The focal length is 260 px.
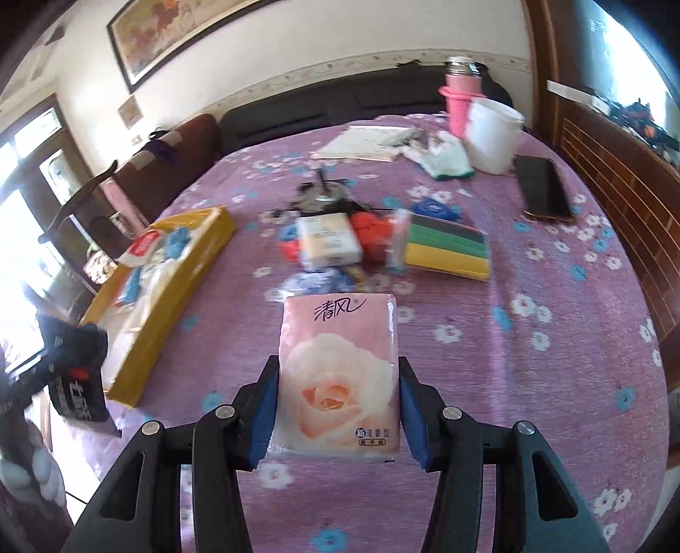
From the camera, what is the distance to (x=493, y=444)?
0.06 metres

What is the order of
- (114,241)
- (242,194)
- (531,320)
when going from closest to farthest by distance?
(531,320)
(242,194)
(114,241)

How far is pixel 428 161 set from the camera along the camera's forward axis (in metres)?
0.34

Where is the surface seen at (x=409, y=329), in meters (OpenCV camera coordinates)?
(0.061, 0.029, 0.210)

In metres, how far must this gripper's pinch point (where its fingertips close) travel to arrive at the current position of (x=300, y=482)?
0.10

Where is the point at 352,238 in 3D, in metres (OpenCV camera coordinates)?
(0.015, -0.050, 0.232)

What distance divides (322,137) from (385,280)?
52.2cm

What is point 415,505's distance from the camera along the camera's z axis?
122 mm

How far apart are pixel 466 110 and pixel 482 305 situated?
421 millimetres

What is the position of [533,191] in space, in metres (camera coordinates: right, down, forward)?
(0.272, -0.141, 0.262)

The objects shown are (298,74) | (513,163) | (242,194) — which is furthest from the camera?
(298,74)

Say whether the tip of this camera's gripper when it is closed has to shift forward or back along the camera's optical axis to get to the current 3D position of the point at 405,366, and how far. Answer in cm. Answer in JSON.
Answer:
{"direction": "back", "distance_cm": 2.0}

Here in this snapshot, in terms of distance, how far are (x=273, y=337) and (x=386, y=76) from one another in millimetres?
1541

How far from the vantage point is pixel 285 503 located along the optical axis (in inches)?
5.42

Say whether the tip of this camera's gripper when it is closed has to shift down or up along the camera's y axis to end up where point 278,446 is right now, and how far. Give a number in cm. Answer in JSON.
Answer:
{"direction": "down", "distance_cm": 2.7}

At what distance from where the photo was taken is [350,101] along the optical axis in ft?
3.89

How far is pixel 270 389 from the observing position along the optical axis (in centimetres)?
9.4

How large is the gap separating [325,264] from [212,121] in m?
2.06

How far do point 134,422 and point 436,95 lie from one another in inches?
66.22

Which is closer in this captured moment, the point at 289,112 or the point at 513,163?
the point at 513,163

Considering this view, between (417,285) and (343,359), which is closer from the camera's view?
(343,359)

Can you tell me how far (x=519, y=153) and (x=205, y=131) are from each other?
195.6 cm

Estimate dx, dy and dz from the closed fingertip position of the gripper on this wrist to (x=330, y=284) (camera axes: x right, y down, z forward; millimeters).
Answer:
(-6, -45, 95)

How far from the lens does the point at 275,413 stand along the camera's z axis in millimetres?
99

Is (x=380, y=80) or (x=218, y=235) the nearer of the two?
(x=218, y=235)

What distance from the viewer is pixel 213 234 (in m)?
0.34

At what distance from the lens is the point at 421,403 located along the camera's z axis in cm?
8.4
